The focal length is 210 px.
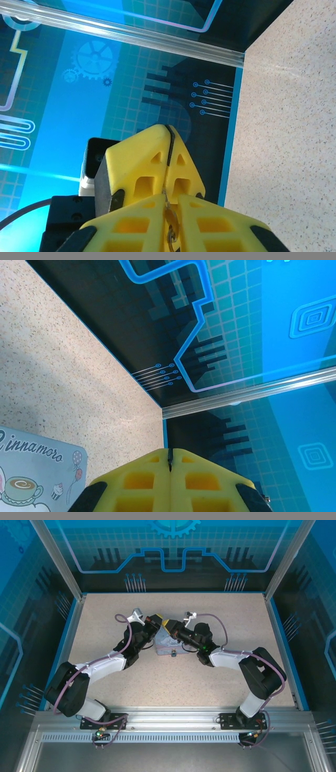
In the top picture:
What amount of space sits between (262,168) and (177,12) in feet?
1.55

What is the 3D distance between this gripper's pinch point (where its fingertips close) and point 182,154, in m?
0.02

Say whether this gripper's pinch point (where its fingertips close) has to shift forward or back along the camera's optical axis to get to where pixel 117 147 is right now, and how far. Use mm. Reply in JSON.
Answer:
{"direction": "forward", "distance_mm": 20}

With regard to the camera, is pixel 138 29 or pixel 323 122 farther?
pixel 138 29

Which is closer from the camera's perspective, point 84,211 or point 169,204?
point 169,204

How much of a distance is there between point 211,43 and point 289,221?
22.54 inches

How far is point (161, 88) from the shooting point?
0.70m

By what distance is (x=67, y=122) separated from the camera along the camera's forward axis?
655mm

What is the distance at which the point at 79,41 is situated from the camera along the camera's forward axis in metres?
0.69

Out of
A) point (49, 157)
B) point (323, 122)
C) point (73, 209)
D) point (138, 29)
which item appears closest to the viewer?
point (73, 209)

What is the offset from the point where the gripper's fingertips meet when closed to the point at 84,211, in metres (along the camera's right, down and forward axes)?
(-0.057, 0.021, 0.043)

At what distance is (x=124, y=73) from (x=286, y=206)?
0.59 m

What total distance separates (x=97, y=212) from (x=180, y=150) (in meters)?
0.06

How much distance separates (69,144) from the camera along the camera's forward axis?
0.65 metres

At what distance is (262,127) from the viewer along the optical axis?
467 millimetres

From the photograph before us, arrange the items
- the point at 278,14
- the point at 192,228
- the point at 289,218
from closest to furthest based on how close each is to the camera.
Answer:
the point at 192,228 → the point at 289,218 → the point at 278,14

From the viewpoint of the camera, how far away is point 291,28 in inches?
16.90

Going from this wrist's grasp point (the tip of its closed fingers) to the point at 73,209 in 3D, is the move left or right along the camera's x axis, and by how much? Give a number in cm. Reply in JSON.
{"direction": "left", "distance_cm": 6.4}

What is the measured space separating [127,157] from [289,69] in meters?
0.42

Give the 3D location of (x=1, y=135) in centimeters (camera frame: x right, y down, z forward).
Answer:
(-51.5, 2.3, 62.5)

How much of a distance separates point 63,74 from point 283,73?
2.097ft

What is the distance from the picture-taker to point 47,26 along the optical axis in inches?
27.00

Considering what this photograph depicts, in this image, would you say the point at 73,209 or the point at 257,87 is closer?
the point at 73,209

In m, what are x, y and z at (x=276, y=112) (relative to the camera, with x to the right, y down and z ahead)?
(0.225, -0.032, 0.427)

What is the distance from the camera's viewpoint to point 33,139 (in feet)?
2.09

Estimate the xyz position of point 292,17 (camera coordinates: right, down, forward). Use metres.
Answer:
(0.265, -0.238, 0.435)

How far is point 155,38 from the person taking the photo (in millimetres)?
696
